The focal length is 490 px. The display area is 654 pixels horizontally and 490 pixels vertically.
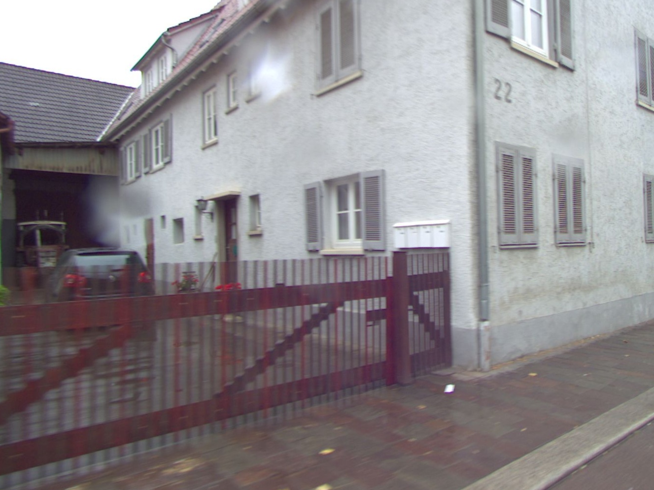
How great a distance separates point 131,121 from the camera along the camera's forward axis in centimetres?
1678

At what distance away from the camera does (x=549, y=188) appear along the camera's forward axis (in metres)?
6.43

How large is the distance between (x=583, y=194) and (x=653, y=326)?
3.09 metres

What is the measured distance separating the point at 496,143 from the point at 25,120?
23.2 metres

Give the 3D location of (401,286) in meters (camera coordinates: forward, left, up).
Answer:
(5.01, -0.77, -0.41)

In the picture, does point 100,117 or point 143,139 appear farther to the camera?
point 100,117

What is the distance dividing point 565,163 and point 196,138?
908 centimetres

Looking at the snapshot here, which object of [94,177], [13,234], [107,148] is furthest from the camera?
[94,177]

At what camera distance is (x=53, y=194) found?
21.3m

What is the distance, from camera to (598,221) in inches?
285

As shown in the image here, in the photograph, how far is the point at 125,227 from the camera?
18964 millimetres

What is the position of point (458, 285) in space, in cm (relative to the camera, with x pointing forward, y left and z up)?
(564, -155, -46)

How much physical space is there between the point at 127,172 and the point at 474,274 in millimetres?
16010

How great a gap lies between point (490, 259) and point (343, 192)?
10.5ft

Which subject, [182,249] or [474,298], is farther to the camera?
[182,249]

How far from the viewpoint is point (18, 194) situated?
2060 centimetres

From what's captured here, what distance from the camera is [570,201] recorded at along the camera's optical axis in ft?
22.3

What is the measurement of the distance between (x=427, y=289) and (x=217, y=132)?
7.76 m

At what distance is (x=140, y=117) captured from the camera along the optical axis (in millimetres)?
16077

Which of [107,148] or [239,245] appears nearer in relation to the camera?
[239,245]

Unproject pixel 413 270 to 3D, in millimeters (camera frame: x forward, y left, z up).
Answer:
(6087, -1095, -306)

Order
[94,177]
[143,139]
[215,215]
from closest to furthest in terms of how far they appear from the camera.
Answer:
1. [215,215]
2. [143,139]
3. [94,177]

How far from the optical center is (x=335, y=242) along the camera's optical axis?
800 cm
